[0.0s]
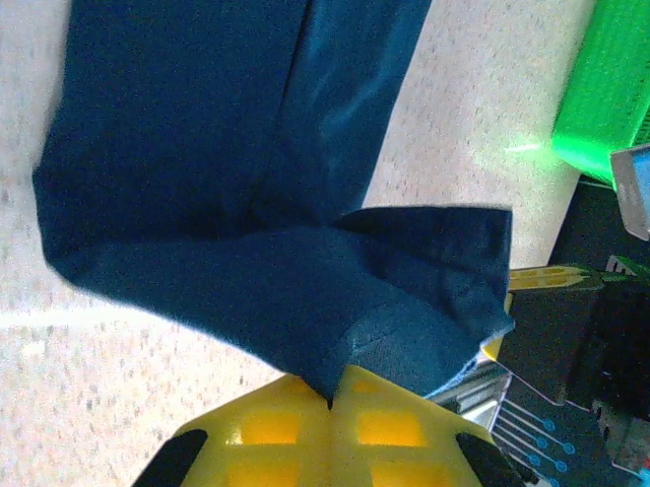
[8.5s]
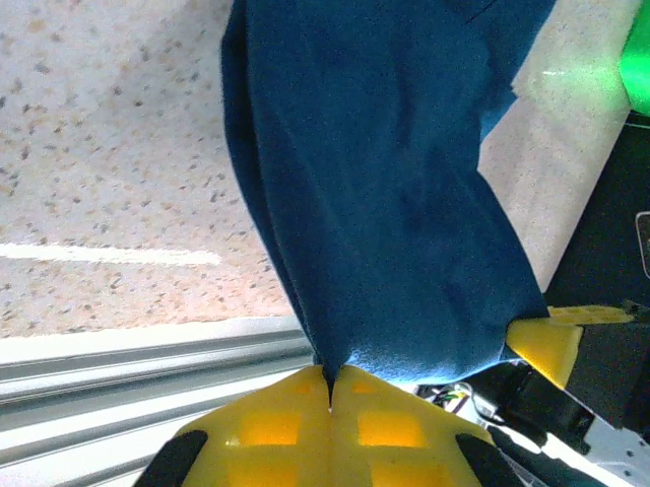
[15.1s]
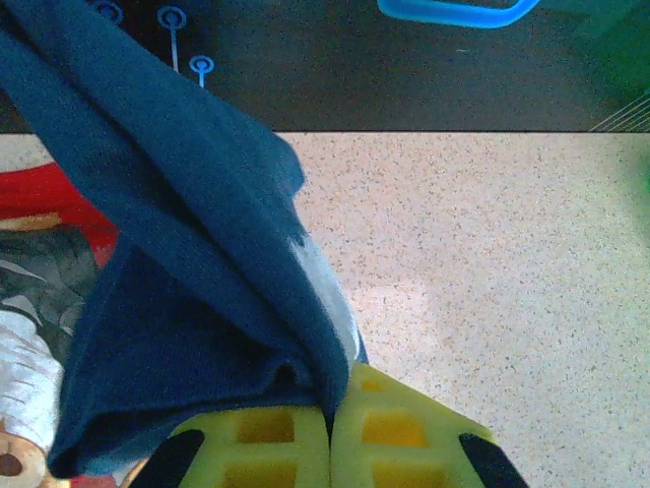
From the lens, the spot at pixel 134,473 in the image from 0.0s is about 25.1 cm away.
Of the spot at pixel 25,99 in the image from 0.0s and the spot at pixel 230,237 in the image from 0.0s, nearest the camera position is the spot at pixel 25,99 in the image from 0.0s.
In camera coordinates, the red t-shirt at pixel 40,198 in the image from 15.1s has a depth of 29.9 cm.
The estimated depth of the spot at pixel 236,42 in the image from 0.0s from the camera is 20.2 cm.
